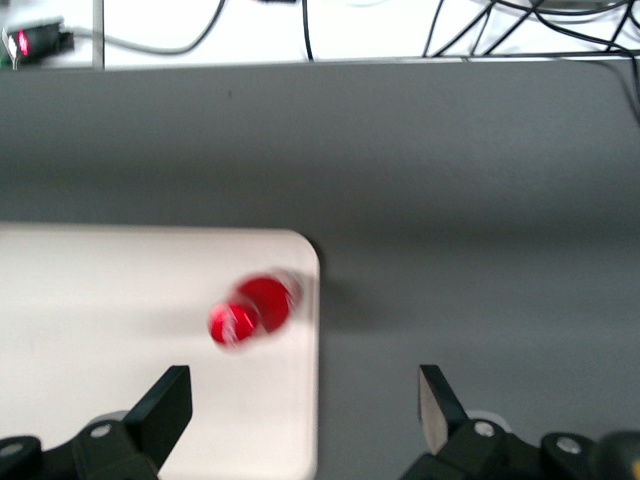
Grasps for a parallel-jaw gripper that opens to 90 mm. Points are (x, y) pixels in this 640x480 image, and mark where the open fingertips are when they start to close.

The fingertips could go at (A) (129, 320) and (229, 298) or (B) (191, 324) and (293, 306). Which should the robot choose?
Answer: B

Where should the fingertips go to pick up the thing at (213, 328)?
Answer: [[245, 269], [251, 364]]

